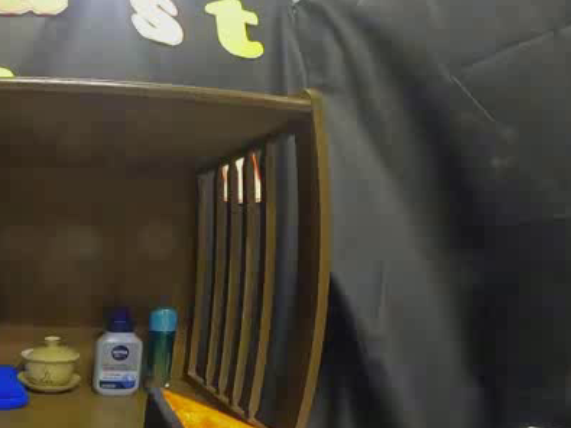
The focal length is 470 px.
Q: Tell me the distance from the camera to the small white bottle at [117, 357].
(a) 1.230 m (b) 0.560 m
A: b
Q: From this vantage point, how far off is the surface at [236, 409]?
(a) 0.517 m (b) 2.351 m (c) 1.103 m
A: a
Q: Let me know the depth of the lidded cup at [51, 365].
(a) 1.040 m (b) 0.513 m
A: b
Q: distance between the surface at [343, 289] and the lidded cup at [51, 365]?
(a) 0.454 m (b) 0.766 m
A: b
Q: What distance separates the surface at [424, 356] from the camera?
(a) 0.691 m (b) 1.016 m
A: b
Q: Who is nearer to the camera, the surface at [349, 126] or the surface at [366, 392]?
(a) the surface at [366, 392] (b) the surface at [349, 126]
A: a
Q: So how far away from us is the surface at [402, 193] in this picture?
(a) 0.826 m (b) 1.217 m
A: b
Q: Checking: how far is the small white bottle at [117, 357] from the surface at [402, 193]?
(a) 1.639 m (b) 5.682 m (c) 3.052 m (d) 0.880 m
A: d
